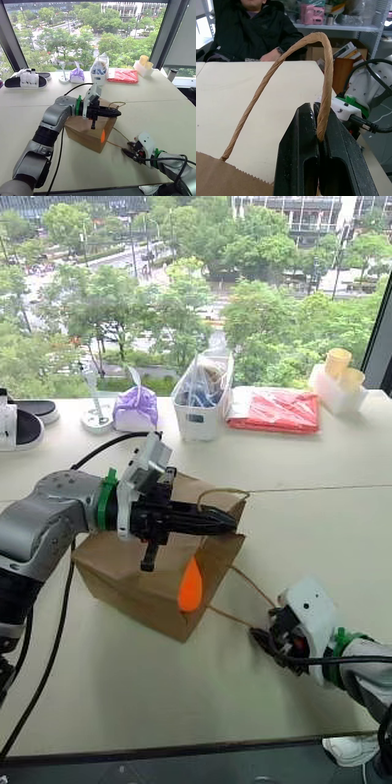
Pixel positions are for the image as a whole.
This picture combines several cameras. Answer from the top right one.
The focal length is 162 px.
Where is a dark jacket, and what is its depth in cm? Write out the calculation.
Location: (253, 28)
Opposite edges: (215, 30), (296, 30)
Span in the image = 296 − 215 = 81 px
Real span ≈ 47.1 cm
Depth = focal length × real span / span in the image = 162 × 47.1 / 81 = 94.2 cm
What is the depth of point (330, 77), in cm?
6.3
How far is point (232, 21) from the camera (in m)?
0.903
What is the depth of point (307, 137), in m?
0.064
